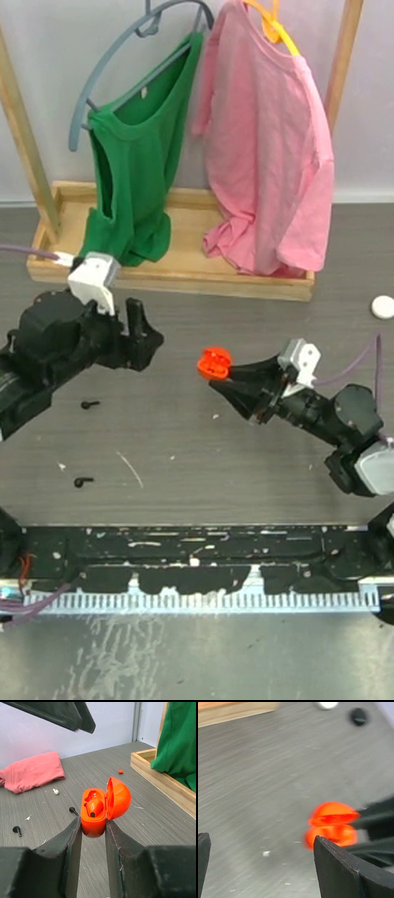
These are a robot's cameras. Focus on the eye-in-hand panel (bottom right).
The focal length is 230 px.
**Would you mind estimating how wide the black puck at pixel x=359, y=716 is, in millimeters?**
roughly 49 mm

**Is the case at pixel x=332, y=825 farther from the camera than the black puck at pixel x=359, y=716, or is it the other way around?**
Farther: the black puck

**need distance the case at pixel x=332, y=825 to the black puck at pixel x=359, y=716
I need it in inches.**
That's roughly 18.1 in.

